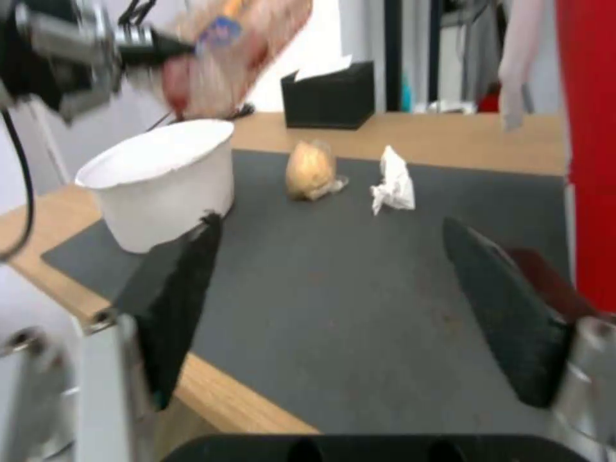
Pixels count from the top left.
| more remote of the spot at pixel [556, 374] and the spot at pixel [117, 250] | the spot at pixel [117, 250] |
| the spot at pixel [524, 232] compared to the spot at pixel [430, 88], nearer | the spot at pixel [524, 232] |
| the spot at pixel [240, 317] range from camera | 33.2 centimetres |
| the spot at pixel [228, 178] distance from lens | 48.3 centimetres |
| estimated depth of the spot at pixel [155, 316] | 8.2 centimetres |
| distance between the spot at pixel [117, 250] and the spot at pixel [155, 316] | 46.0 centimetres |
